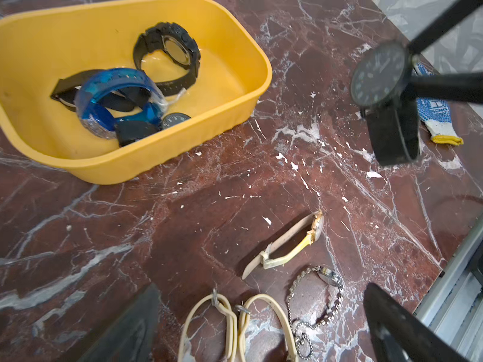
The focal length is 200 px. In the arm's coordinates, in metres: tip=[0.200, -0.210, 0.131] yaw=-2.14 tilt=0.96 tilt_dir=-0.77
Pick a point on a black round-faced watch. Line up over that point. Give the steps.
Black round-faced watch: pixel (382, 74)
Going straight down, the gripper lands at: (227, 291)
Gap right in the image ≈ 0.069 m
Gap up in the image ≈ 0.119 m
Image right, in the arm's axes = (cos(yaw), sin(yaw)) = (cos(-2.14), sin(-2.14)) = (-0.539, -0.842)
Image up, in the arm's axes = (-sin(yaw), cos(yaw)) = (0.842, -0.539)
Move = gap right × image right + gap up × image up = 0.069 × (-0.539, -0.842) + 0.119 × (0.842, -0.539) = (0.063, -0.122) m
Goal = tip + move = (0.200, -0.210) + (0.063, -0.122) = (0.263, -0.332) m
Length of the move = √(0.063² + (-0.122)²) = 0.137 m
Already lined up (within 0.02 m)? 0.137 ≥ 0.02, so no
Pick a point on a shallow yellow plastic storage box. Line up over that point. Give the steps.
Shallow yellow plastic storage box: pixel (31, 49)
Going straight down, the gripper lands at: (227, 291)
Gap right in the image ≈ -0.210 m
Gap up in the image ≈ 0.195 m
Image right, in the arm's axes = (cos(yaw), sin(yaw)) = (cos(-2.14), sin(-2.14)) = (-0.539, -0.842)
Image up, in the arm's axes = (-sin(yaw), cos(yaw)) = (0.842, -0.539)
Move = gap right × image right + gap up × image up = -0.210 × (-0.539, -0.842) + 0.195 × (0.842, -0.539) = (0.277, 0.072) m
Goal = tip + move = (0.200, -0.210) + (0.277, 0.072) = (0.477, -0.138) m
Length of the move = √(0.277² + 0.072²) = 0.286 m
Already lined up (within 0.02 m)? 0.286 ≥ 0.02, so no
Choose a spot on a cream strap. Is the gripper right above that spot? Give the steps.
Cream strap: pixel (244, 317)
Going straight down, the gripper lands at: (227, 291)
Gap right in the image ≈ 0.015 m
Gap up in the image ≈ -0.019 m
Image right, in the arm's axes = (cos(yaw), sin(yaw)) = (cos(-2.14), sin(-2.14)) = (-0.539, -0.842)
Image up, in the arm's axes = (-sin(yaw), cos(yaw)) = (0.842, -0.539)
Move = gap right × image right + gap up × image up = 0.015 × (-0.539, -0.842) + (-0.019) × (0.842, -0.539) = (-0.024, -0.002) m
Goal = tip + move = (0.200, -0.210) + (-0.024, -0.002) = (0.176, -0.212) m
Length of the move = √((-0.024)² + (-0.002)²) = 0.024 m
Lined up (within 0.02 m)? 0.024 ≥ 0.02, so no
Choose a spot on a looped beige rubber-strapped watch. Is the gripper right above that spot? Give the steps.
Looped beige rubber-strapped watch: pixel (315, 217)
Going straight down, the gripper lands at: (227, 291)
Gap right in the image ≈ 0.090 m
Gap up in the image ≈ 0.069 m
Image right, in the arm's axes = (cos(yaw), sin(yaw)) = (cos(-2.14), sin(-2.14)) = (-0.539, -0.842)
Image up, in the arm's axes = (-sin(yaw), cos(yaw)) = (0.842, -0.539)
Move = gap right × image right + gap up × image up = 0.090 × (-0.539, -0.842) + 0.069 × (0.842, -0.539) = (0.010, -0.113) m
Goal = tip + move = (0.200, -0.210) + (0.010, -0.113) = (0.210, -0.323) m
Length of the move = √(0.010² + (-0.113)²) = 0.113 m
Lined up (within 0.02 m)? 0.113 ≥ 0.02, so no
